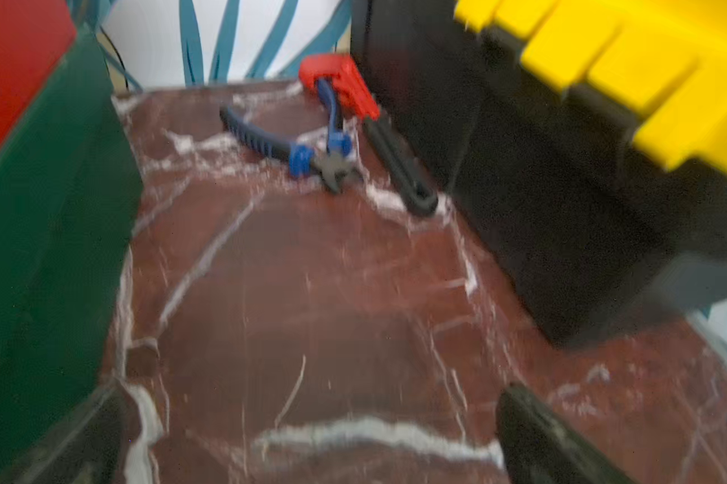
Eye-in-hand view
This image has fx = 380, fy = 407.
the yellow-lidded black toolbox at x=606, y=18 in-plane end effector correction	10.4 cm to the right / 7.7 cm up
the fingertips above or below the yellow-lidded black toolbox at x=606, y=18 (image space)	below
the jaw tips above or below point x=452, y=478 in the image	above
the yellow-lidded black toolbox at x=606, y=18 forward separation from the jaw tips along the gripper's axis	8.4 cm
